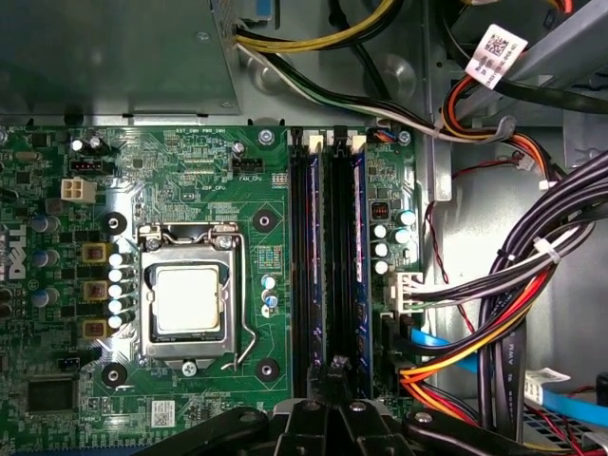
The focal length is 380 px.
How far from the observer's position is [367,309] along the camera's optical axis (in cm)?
16.6

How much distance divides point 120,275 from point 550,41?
19.4 centimetres

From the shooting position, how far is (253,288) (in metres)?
0.19

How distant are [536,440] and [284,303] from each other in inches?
4.74

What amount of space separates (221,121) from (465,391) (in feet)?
0.66

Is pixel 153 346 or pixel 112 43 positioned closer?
pixel 112 43

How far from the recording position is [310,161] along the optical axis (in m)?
0.19

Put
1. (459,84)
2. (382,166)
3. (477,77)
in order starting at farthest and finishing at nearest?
(382,166) → (459,84) → (477,77)

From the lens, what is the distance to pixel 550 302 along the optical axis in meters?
0.22

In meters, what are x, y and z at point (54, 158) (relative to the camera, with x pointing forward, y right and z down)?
(0.187, -0.124, -0.038)

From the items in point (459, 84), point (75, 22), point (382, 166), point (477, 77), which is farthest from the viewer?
point (382, 166)

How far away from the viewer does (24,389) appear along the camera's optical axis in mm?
181

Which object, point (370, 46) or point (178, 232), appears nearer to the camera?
point (178, 232)

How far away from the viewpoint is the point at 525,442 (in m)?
0.15

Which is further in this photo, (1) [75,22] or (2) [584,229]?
(2) [584,229]

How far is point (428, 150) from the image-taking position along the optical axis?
8.14 inches

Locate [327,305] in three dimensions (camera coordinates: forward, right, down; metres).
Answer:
(0.188, 0.012, 0.036)

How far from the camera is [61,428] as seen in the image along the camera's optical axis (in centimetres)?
18.1

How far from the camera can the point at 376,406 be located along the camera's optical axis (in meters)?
0.11

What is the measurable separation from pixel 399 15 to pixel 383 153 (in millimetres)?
84

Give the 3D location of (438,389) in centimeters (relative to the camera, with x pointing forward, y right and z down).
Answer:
(16.1, 5.8, 6.7)

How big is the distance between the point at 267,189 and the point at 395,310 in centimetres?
8.7

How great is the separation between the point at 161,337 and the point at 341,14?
0.20 metres
